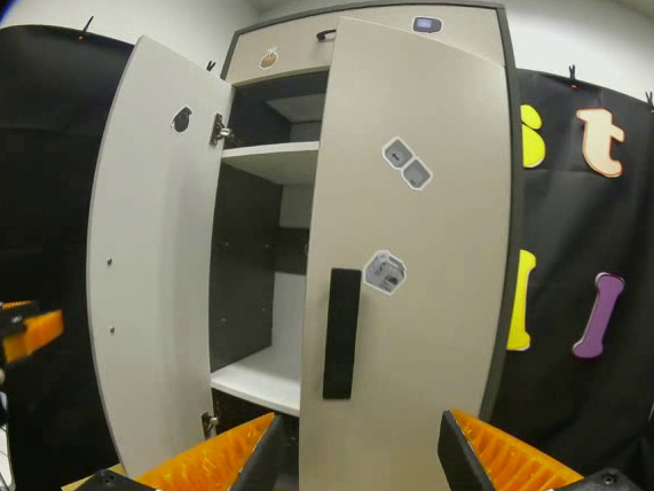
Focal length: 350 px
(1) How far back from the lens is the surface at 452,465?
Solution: around 10 cm
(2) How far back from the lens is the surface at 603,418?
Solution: around 68 cm
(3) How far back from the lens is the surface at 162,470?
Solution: around 8 cm
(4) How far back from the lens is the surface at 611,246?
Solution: around 75 cm
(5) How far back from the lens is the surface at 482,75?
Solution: around 38 cm
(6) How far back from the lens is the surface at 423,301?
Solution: around 38 cm
